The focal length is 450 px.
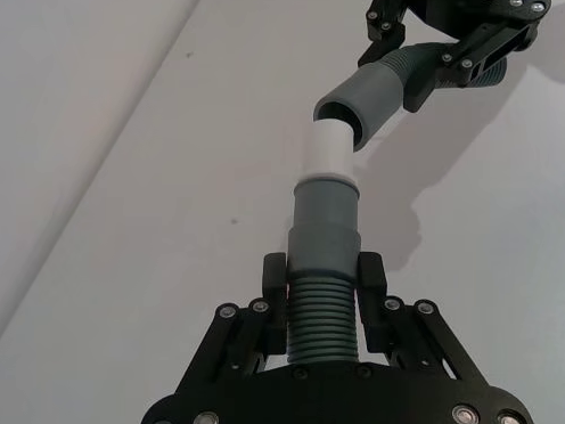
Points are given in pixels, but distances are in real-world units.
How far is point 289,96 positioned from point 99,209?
0.193 meters

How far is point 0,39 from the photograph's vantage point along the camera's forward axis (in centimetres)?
35.2

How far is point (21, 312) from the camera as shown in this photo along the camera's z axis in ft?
1.151

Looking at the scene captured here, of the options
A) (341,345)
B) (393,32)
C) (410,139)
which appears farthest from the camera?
(410,139)

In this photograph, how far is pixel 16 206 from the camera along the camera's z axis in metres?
0.371

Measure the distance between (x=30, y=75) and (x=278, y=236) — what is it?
0.246 m

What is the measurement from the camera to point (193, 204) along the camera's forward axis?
0.371m

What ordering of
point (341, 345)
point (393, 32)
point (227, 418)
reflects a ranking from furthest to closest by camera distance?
point (393, 32) > point (341, 345) > point (227, 418)

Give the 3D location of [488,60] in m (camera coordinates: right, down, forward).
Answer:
(0.096, -0.070, 0.203)

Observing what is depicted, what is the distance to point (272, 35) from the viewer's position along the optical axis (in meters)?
0.471

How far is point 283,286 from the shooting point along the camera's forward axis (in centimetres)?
15.2

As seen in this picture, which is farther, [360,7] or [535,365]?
[360,7]

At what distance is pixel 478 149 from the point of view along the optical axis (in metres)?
0.328

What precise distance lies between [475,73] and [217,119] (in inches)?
10.60

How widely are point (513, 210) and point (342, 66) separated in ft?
0.681

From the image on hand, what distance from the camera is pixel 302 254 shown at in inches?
6.19

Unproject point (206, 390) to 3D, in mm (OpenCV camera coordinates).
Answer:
(-18, 43, 109)

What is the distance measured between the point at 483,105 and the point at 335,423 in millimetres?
321

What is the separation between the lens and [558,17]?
15.12 inches

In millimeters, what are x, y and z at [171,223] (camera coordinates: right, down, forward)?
(-88, 10, 361)

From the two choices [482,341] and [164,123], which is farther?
[164,123]

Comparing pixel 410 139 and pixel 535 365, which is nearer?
pixel 535 365

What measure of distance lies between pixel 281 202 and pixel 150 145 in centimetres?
15.4
